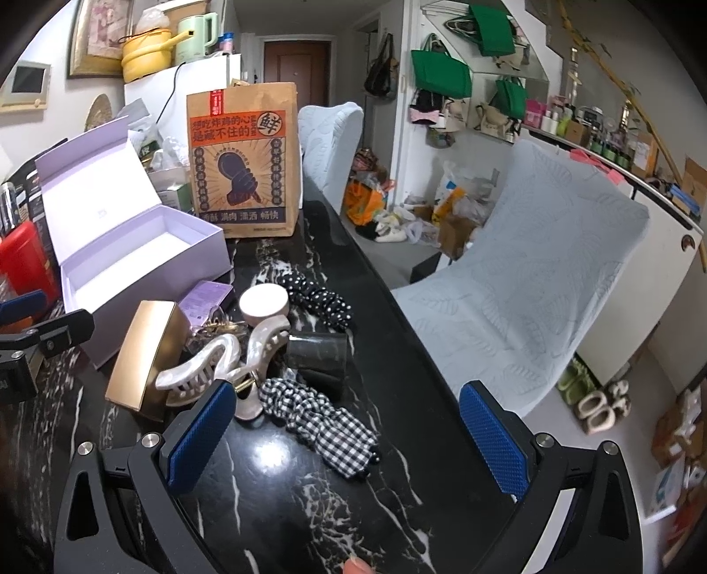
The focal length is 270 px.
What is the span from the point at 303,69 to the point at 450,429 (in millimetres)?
4141

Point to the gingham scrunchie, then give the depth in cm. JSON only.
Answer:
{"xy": [322, 424], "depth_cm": 16.1}

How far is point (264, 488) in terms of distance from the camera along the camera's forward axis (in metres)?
0.148

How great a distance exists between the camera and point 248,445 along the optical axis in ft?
0.563

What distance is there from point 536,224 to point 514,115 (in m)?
1.875

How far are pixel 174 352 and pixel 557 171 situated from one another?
84.3cm

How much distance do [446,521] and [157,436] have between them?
0.591ft

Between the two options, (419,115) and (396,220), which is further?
(396,220)

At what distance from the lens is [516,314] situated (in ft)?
1.922

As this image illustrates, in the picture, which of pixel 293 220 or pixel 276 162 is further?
pixel 293 220

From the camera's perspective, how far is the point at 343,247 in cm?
38.4

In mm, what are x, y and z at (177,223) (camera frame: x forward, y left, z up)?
(369, 278, 128)

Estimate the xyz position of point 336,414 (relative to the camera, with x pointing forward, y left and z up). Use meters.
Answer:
(0.177, 0.008, -0.078)

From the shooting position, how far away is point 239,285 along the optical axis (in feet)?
1.015

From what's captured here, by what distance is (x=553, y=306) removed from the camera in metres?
0.511

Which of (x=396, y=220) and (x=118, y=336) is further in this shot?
(x=396, y=220)

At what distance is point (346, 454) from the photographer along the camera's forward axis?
5.89 inches

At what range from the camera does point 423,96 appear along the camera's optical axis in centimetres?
144.8

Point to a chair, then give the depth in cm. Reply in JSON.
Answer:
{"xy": [530, 287], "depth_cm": 56.2}
